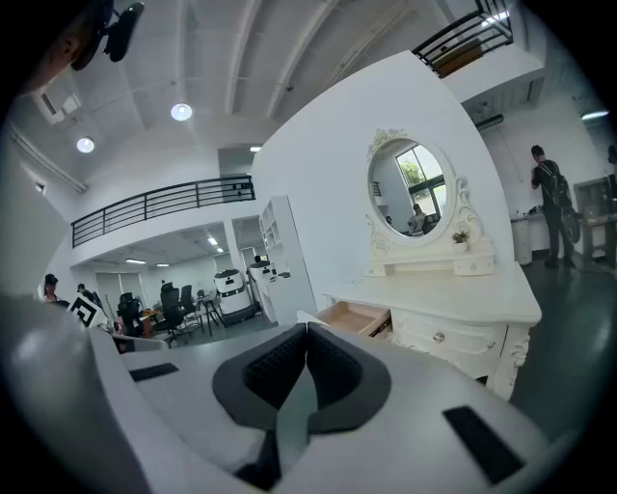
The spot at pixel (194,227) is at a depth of 310 cm.
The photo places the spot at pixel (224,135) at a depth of 369 cm.
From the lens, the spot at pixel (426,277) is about 59 cm away.
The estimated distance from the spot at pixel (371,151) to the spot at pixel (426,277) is 80 cm.
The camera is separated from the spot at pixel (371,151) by 79 cm.
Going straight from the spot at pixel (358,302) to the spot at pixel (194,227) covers 405 cm.
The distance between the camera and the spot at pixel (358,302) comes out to 63 cm.
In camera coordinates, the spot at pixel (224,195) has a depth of 363 cm.
